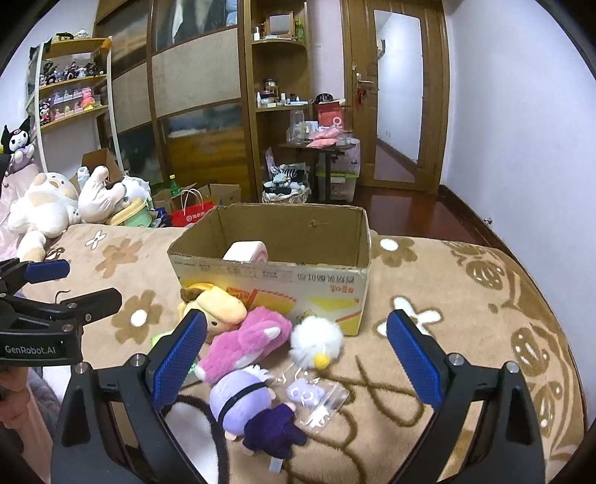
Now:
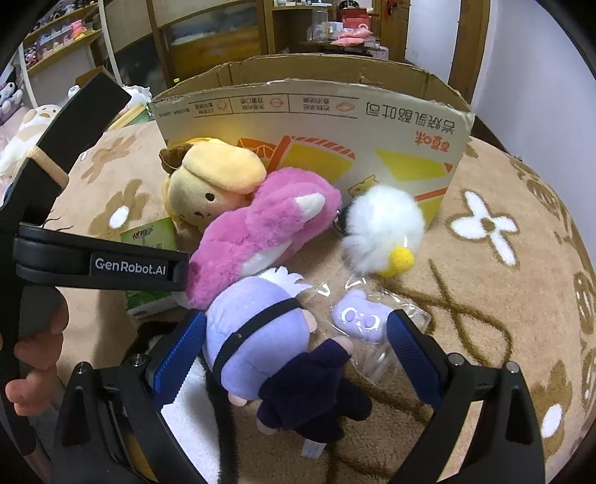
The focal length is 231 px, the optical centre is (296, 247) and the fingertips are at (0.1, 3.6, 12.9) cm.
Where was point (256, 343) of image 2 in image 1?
[242, 403]
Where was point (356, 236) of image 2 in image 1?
[295, 349]
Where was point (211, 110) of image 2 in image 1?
[209, 269]
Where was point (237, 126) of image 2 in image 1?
[225, 280]
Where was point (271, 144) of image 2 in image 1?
[247, 292]
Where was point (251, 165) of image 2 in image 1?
[238, 308]
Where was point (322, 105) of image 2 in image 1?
[273, 275]
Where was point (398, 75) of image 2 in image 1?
[340, 216]
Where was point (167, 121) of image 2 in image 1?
[180, 267]
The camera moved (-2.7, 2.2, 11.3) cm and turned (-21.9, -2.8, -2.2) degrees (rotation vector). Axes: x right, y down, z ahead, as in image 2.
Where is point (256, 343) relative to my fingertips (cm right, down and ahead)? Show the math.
Match in image 1: (242, 403)
Lens distortion: too large to triangulate
Estimated depth ≈ 9.2 cm
Right of the camera ≈ -1.7 cm
Down from the camera ≈ 4.1 cm
From the fingertips = (right, down, depth) - fingertips = (-1.7, 4.1, 9.2) - (0.1, 3.6, 12.9) = (-1.8, 0.5, -3.7) cm
Would closing now pinch that exact spot? maybe
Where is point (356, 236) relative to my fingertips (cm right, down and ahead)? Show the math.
Match in image 1: (295, 349)
Lens distortion: small
With the camera's turn undone = (295, 349) rotated by (21.9, 2.8, 2.2) degrees = (304, 255)
Shift in x = 304 - 356 = -52 px
Pixels from centre = 304 - 296 = 8 px
Depth = (focal length · move right - pixels from centre · move ahead) / shift = (231 · (-2.7) - 8 · 11.3) / (-52) = (-623.7 - 90.4) / (-52) = -714.1 / (-52) = 13.7 cm
Right of the camera = (x - centre x) · depth / focal length = (356 - 296) · 13.7 / 231 = 3.6 cm
Down from the camera = (y - centre y) · depth / focal length = (236 - 247) · 13.7 / 231 = -0.7 cm
From the fingertips = (right, down, depth) - fingertips = (3.6, -0.7, 13.7) - (0.1, 3.6, 12.9) = (3.5, -4.3, 0.8) cm
Would closing now pinch that exact spot? no
